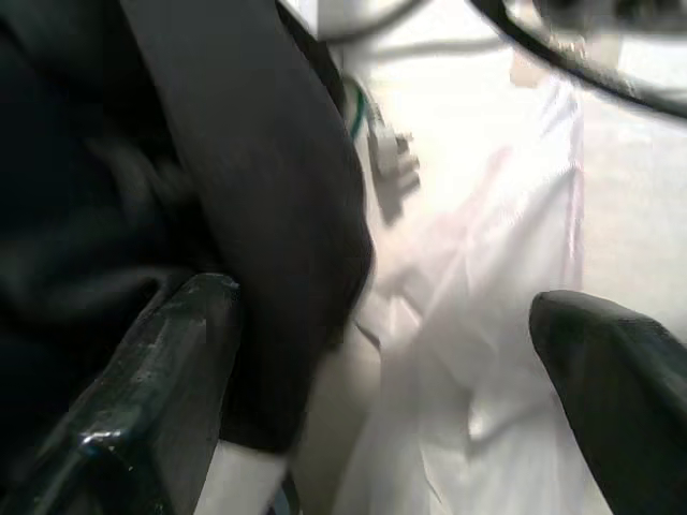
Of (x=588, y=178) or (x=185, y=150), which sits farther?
(x=588, y=178)

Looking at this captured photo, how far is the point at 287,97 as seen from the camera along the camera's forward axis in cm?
10.2

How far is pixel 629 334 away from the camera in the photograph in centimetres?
7.1

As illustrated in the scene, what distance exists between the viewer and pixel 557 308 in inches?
3.48

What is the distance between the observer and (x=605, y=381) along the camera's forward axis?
73 mm

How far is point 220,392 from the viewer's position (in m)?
0.081

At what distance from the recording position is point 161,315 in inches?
2.74

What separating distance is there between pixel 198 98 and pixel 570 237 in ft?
0.846

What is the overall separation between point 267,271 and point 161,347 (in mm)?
35

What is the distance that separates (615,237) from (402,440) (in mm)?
249

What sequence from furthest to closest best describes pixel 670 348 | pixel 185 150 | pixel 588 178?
1. pixel 588 178
2. pixel 185 150
3. pixel 670 348

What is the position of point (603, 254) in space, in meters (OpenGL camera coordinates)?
(0.160, 0.001, -0.273)

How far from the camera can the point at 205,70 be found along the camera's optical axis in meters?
0.096

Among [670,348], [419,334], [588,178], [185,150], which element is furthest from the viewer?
[419,334]

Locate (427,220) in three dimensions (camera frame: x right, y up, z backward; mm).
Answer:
(61, 29, -342)

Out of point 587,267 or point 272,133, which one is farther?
point 587,267

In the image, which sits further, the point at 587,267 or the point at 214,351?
the point at 587,267

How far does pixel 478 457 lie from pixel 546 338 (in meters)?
0.288

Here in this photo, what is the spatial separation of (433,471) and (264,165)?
36.1 centimetres

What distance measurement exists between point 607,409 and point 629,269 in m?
0.233

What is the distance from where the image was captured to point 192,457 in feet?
0.221

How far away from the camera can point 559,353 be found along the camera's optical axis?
0.284ft

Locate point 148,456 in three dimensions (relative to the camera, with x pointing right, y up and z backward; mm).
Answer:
(-26, -26, -56)
